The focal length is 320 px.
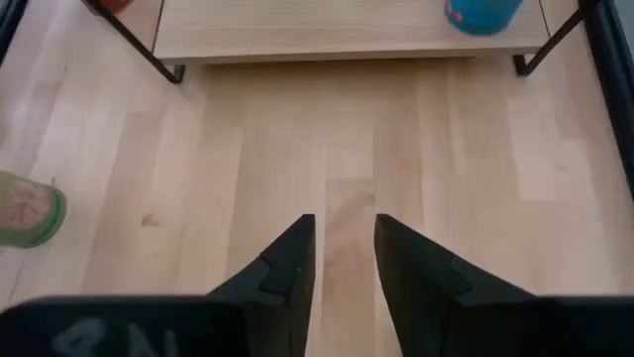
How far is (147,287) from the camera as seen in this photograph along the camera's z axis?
308mm

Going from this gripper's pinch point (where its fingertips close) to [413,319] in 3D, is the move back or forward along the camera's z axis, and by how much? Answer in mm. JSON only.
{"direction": "back", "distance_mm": 35}

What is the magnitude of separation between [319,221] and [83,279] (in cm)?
23.8

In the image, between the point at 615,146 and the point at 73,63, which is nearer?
the point at 615,146

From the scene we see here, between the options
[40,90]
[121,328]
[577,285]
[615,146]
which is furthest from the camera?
[40,90]

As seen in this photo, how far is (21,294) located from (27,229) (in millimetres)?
67

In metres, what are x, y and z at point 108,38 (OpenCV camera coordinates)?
(-0.265, -0.178, 0.406)

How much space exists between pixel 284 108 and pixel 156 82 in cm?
16.0

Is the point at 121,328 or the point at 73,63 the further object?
the point at 73,63

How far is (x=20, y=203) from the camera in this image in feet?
0.956

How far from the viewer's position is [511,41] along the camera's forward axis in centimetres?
31.3

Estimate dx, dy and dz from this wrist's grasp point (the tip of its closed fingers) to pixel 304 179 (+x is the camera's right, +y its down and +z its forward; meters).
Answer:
(-0.024, -0.018, 0.221)

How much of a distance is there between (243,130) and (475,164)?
243 millimetres

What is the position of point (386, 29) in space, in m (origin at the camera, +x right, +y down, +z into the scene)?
(0.070, -0.152, 0.328)

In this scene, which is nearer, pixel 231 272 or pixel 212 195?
pixel 231 272

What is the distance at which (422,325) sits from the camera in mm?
70

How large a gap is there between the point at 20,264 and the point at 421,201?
0.406 meters

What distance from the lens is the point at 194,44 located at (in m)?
0.339

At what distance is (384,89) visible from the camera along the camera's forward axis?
35.7 cm

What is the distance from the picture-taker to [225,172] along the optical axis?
339 mm

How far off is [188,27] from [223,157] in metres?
0.145

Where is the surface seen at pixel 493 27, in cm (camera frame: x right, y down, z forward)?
(16.9, -14.5, 30.8)

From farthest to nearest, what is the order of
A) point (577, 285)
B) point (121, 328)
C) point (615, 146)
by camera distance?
point (615, 146) > point (577, 285) > point (121, 328)

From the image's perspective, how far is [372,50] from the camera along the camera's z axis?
1.052 ft

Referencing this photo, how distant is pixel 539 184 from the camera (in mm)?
312

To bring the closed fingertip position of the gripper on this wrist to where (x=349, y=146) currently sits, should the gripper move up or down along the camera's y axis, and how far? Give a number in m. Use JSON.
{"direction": "up", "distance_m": 0.053}

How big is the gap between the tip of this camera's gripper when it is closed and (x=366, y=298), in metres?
0.205
